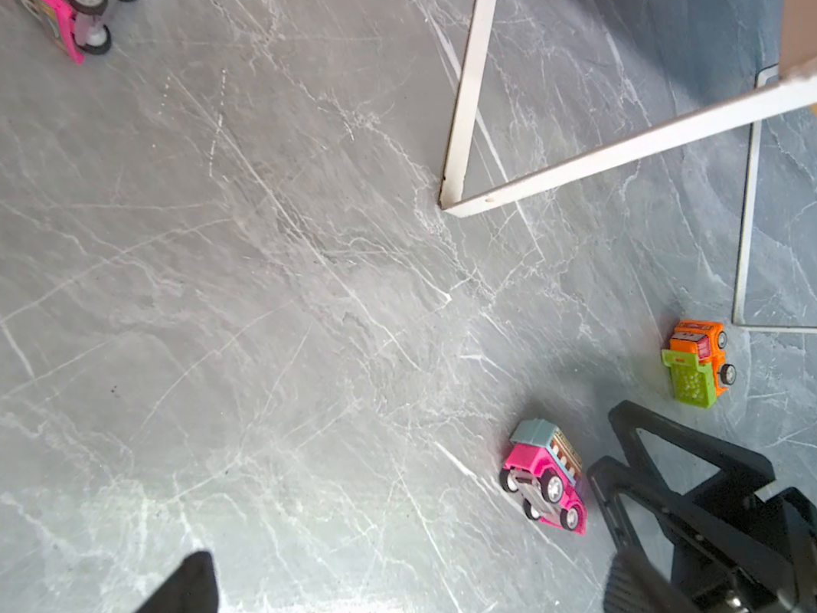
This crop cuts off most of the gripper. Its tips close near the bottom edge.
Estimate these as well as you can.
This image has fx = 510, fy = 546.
Measured left/right from the fingertips, the orange-and-green car at x=698, y=361 sits 7.3 inches to the right.
Counting only the direction the gripper points, the orange-and-green car at x=698, y=361 is ahead of the jaw tips by 8.3 inches.
